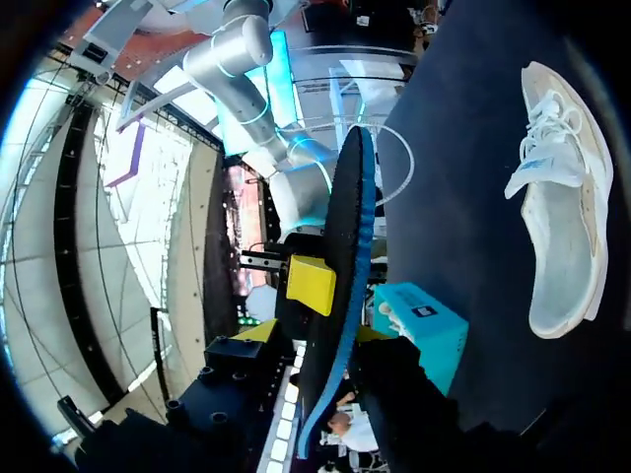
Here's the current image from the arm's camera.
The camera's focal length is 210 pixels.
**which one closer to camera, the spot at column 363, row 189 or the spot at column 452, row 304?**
spot at column 363, row 189

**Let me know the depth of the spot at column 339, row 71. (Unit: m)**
1.873

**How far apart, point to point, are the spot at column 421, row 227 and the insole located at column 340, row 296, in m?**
0.594

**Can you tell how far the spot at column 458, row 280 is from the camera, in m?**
0.383

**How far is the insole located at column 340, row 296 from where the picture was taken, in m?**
0.080

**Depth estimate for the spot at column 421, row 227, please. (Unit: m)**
0.577

